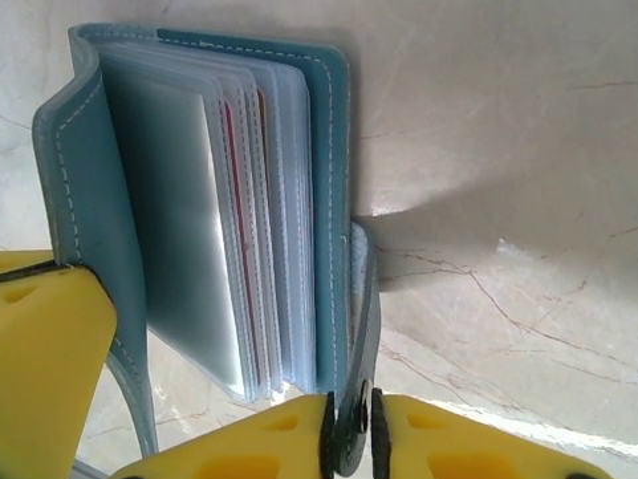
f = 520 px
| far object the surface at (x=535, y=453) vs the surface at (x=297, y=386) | the surface at (x=297, y=386) |
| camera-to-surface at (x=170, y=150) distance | 116 millimeters |
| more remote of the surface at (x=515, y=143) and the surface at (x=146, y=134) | the surface at (x=146, y=134) |
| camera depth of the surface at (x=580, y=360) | 112 millimeters |
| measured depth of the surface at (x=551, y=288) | 108 millimeters |
